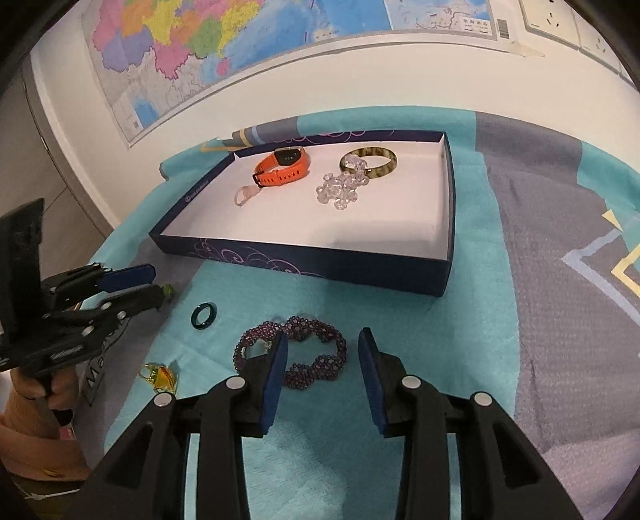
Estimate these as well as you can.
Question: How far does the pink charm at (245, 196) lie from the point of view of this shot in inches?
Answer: 10.4

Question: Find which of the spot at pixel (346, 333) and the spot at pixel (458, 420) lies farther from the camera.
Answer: spot at pixel (346, 333)

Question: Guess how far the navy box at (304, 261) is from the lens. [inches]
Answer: 6.0

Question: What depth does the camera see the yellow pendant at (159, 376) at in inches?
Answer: 5.4

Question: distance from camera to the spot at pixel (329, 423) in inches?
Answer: 4.1

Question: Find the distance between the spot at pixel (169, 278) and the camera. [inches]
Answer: 8.6

